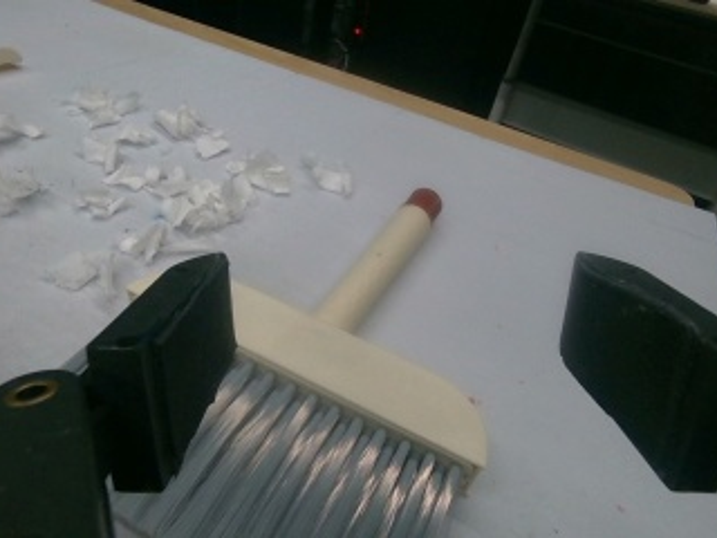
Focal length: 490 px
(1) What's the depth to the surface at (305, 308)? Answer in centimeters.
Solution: Approximately 25 centimeters.
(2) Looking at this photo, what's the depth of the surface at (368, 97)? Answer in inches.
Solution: Approximately 19 inches.
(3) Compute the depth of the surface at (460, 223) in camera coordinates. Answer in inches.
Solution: Approximately 13 inches.
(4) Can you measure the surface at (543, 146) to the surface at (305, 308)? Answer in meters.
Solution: Approximately 0.36 meters.
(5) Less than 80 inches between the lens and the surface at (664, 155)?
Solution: Yes.
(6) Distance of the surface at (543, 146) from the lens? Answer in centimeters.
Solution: Approximately 50 centimeters.
